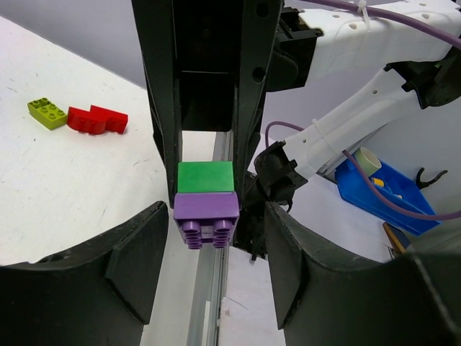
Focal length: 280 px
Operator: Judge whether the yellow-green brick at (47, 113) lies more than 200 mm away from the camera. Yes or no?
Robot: yes
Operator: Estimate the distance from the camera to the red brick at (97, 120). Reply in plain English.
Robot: From the lens, the red brick at (97, 120) is about 470 mm away.
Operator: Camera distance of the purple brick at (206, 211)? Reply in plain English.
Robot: Along the camera's viewing axis, the purple brick at (206, 211) is 138 mm out.
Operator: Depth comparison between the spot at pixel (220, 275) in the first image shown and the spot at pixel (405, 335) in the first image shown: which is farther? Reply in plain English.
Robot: Comparing how far the spot at pixel (220, 275) in the first image shown and the spot at pixel (405, 335) in the first image shown are from the camera, the farther is the spot at pixel (220, 275) in the first image shown.
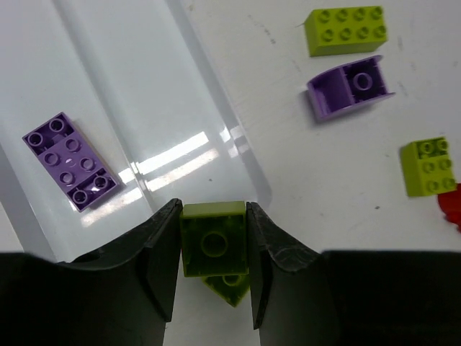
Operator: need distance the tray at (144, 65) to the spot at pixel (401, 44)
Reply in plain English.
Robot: The distance of the tray at (144, 65) from the spot at pixel (401, 44) is about 234 mm.
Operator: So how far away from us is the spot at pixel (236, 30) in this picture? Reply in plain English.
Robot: The camera is separated from the spot at pixel (236, 30) by 239 mm.
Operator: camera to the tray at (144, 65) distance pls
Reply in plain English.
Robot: Along the camera's viewing axis, the tray at (144, 65) is 222 mm out.
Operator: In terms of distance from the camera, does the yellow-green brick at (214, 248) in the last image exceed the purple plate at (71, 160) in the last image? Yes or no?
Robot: no
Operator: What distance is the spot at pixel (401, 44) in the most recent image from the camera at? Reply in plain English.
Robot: Along the camera's viewing axis, the spot at pixel (401, 44) in the most recent image is 261 mm out.
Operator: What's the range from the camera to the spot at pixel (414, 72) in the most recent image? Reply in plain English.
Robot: Looking through the camera, the spot at pixel (414, 72) in the most recent image is about 262 mm away.
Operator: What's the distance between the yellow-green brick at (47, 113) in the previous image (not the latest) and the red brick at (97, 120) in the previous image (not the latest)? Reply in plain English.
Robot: Taking depth into account, the yellow-green brick at (47, 113) in the previous image (not the latest) and the red brick at (97, 120) in the previous image (not the latest) are 73 mm apart.
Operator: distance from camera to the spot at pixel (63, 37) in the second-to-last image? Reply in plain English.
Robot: From where the picture was taken, the spot at pixel (63, 37) in the second-to-last image is about 635 mm away.
